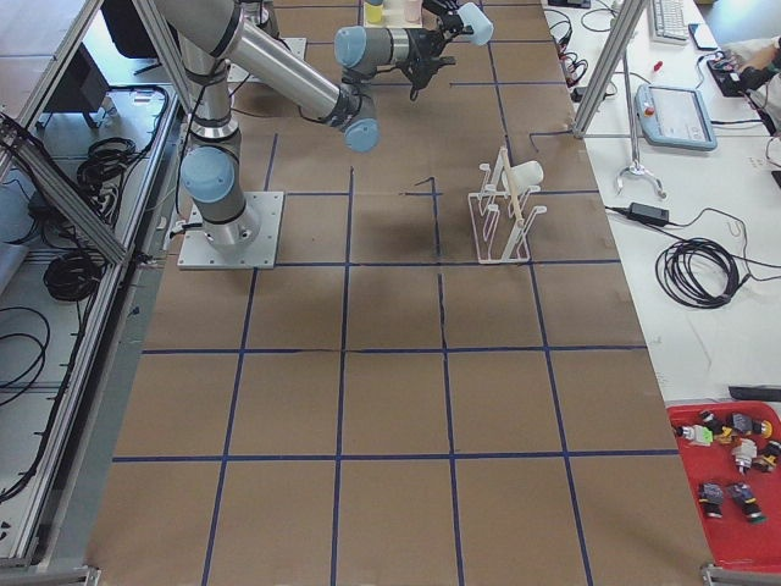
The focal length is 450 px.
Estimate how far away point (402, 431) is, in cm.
97.1
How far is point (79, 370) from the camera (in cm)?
172.3
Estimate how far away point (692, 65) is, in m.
1.698
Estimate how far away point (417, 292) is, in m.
1.139
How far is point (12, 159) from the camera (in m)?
1.411
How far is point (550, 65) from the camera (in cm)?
157.9
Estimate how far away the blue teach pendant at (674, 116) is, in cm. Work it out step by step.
Edge pixels: (636, 112), (712, 120)
Physical size ≈ 24.7 cm
Apparent size = √((712 − 636)² + (120 − 112)²) = 76 px
Distance from the camera = focal length × physical size ÷ apparent size = 450 × 24.7 ÷ 76 = 146.2 cm
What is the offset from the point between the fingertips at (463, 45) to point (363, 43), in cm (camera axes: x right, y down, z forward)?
-23.3, 7.6, -15.3
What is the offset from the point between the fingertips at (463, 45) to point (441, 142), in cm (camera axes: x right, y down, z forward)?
-1.8, 13.4, 31.0
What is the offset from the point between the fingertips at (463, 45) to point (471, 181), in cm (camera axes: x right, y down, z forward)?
6.1, 27.5, 22.3
